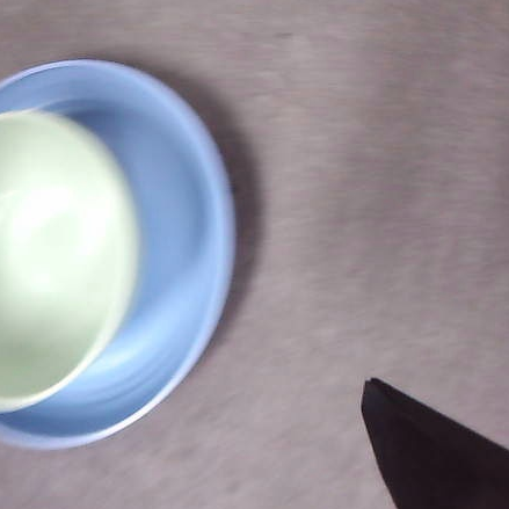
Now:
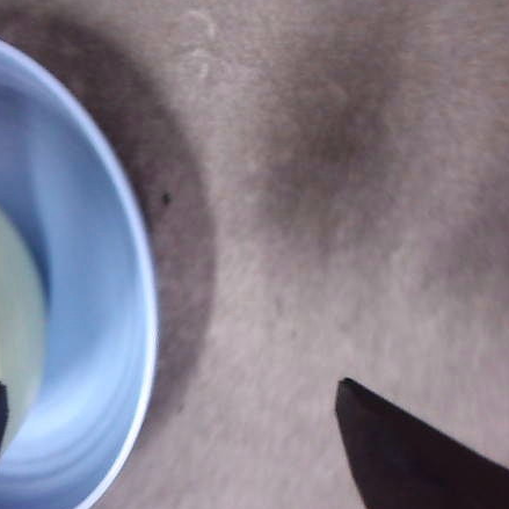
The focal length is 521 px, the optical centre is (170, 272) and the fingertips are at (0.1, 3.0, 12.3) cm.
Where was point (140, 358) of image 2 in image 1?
[204, 305]
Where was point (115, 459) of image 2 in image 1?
[167, 383]
